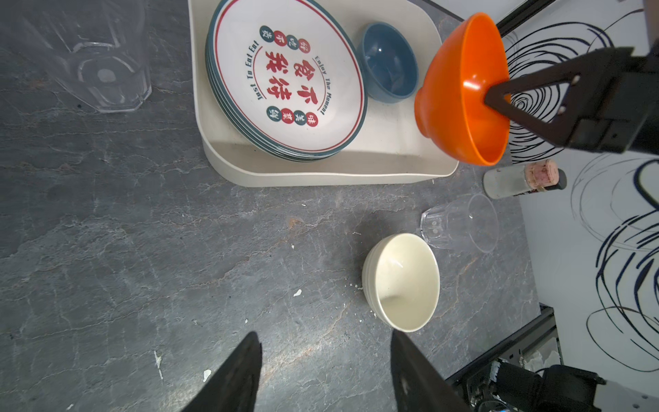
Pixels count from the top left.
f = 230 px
Q: In its own camera frame, must the tool tip rise or drop to point straight at the blue bowl at x=385, y=52?
A: up
Q: Where is the blue bowl at x=385, y=52 left-right relative to the gripper fingers, and how far? Give it in cm.
A: right 10.5
Q: wrist view, how much up or down to line the jaws with the orange bowl at x=465, y=127? Give it in cm.
A: up 6.2
Q: State the lateral offset of the orange bowl at x=465, y=127 with respect to the gripper tips. Give it in cm.
A: right 10.6
Q: Right or left: which way to slide the gripper toward the cup at x=401, y=271?
A: right
